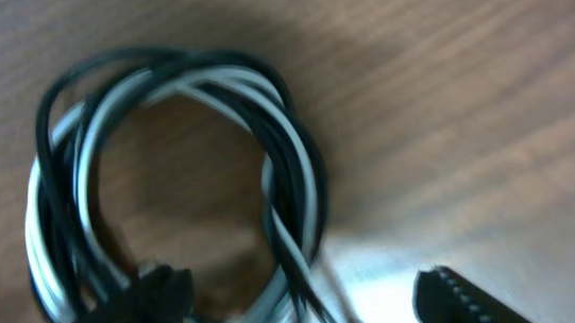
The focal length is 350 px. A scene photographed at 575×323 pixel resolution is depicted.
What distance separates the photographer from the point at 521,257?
0.140 m

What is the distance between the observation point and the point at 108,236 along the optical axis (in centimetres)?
14.7

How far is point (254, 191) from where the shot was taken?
0.145 m

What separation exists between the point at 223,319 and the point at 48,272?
68 millimetres

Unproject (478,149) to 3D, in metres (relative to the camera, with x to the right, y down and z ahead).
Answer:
(0.080, -0.005, 0.141)

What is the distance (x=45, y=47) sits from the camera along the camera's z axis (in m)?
0.149

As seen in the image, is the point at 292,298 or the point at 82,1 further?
the point at 82,1

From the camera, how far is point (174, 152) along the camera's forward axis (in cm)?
14.6

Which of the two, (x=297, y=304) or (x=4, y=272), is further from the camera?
(x=4, y=272)

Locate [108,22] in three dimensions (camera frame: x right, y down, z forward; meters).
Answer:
(-0.075, -0.058, 0.148)

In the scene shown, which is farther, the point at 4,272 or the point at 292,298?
the point at 4,272

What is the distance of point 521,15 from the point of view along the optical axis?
0.140 m

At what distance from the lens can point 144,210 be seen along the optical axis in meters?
0.147

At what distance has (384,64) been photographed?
14.3cm

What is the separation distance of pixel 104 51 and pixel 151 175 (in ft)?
0.183

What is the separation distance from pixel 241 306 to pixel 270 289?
0.024 metres

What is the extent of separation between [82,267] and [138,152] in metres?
0.048
